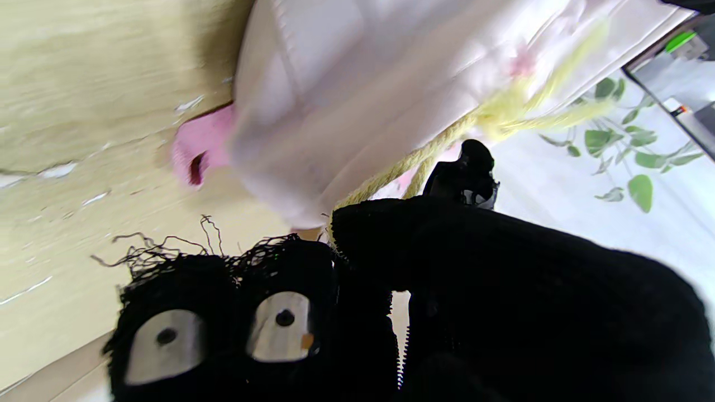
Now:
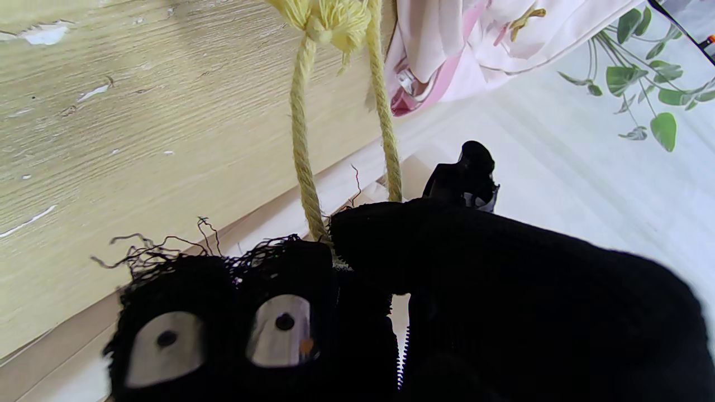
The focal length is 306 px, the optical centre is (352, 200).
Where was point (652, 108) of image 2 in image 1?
[629, 170]
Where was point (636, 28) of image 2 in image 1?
[611, 96]
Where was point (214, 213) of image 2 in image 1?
hidden
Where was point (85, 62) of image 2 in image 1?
[89, 182]
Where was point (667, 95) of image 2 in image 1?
[643, 158]
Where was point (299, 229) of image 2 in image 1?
hidden
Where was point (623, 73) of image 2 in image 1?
[600, 136]
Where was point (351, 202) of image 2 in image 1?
hidden
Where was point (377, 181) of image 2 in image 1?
hidden
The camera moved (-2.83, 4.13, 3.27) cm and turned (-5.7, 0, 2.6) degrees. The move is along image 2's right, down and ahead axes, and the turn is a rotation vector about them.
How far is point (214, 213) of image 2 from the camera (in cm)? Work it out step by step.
Same point in image 1: hidden, so can't triangulate
Depth ≈ 36.9 cm
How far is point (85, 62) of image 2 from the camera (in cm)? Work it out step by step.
Same point in image 1: (89, 182)
Lens distortion: small
With the camera's turn undone = (89, 182) rotated by (5.7, 0, -2.6) degrees = (85, 163)
Shift in y = 163 - 62 = 101 px
Pixels from centre = 163 - 200 = -37 px
Depth = (focal length * move down - pixels from centre * move ahead) / shift = (306 * 4.13 - (-37) * 3.27) / 101 = (1263.78 - (-120.99)) / 101 = 1384.77 / 101 = 13.7 cm
